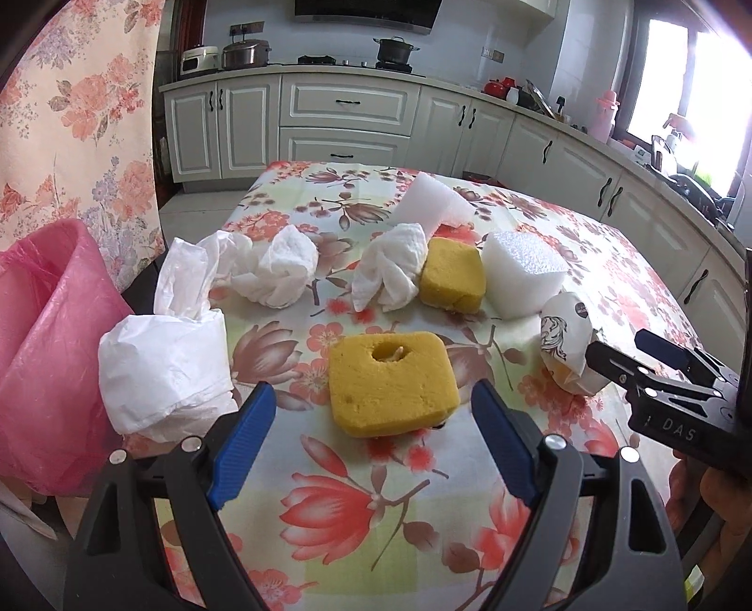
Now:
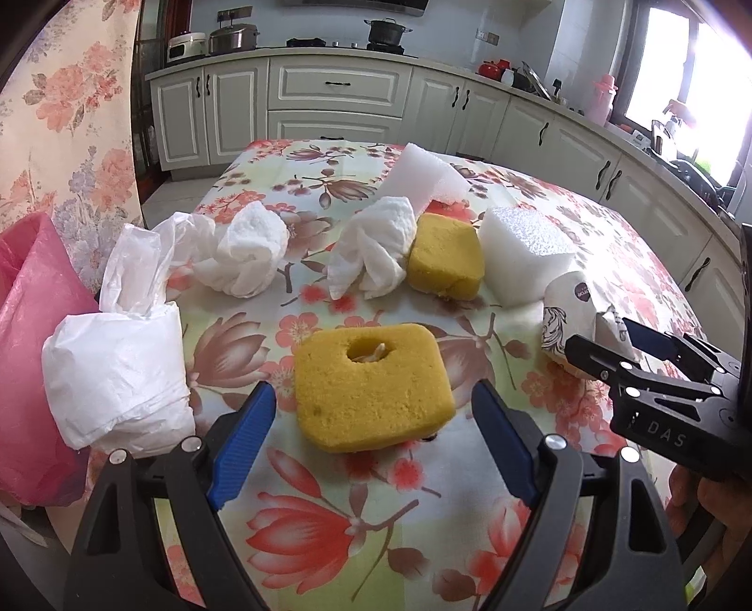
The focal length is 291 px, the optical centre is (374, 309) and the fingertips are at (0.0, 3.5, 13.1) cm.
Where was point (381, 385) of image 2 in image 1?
[401, 380]
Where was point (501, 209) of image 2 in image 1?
[502, 233]
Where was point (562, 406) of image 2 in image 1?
[554, 405]
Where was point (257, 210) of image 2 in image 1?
[292, 232]
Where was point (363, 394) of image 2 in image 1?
[386, 386]
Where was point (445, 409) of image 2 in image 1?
[452, 401]
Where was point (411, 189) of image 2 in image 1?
[422, 215]
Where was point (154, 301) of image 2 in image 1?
[202, 307]
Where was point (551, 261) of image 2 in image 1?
[544, 279]
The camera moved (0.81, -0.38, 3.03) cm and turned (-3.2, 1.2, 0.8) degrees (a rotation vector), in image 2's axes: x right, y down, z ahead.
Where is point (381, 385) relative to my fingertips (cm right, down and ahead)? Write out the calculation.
In image 1: (401, 380)
Lens distortion: small
Corrected for the turn = (401, 380) rotated by (3.2, -1.2, -0.8) degrees = (395, 363)
Shift in y = 363 - 385 = -22 px
Pixels from centre = 363 - 309 = 54 px
Depth = (focal length · move down - pixels from centre · move ahead) / shift = (291 · (-0.38) - 54 · 3.03) / (-22) = (-110.58 - 163.62) / (-22) = -274.2 / (-22) = 12.5 cm
Right of the camera = (x - centre x) · depth / focal length = (381 - 374) · 12.5 / 291 = 0.3 cm
Down from the camera = (y - centre y) · depth / focal length = (385 - 309) · 12.5 / 291 = 3.3 cm
Offset = (right, down, depth) - fingertips = (0.3, 3.3, 12.5) - (0.0, 3.5, 13.1) = (0.3, -0.2, -0.6) cm
Between the fingers? yes
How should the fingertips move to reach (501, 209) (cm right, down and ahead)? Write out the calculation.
In image 1: (502, 233)
Lens distortion: too large to triangulate
Depth ≈ 20.1 cm
Right of the camera ≈ 9.9 cm
Down from the camera ≈ -7.8 cm
Offset = (right, down, depth) - fingertips = (9.9, -7.8, 20.1) - (0.0, 3.5, 13.1) = (9.9, -11.3, 7.0) cm
Between the fingers? no
